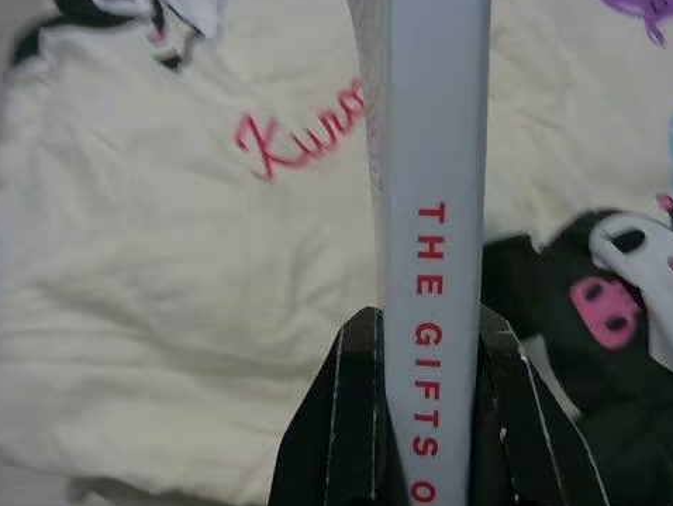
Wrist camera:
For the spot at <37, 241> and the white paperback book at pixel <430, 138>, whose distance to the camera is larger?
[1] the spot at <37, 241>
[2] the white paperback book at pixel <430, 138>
[1]

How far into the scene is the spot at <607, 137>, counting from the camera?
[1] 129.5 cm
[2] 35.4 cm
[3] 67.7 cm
[2]

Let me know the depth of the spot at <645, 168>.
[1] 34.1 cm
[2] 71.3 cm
[1]

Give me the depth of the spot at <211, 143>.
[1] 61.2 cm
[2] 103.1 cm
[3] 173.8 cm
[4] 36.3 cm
[4]

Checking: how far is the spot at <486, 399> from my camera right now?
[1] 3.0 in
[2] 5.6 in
[1]

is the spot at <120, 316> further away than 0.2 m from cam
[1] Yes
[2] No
[1]

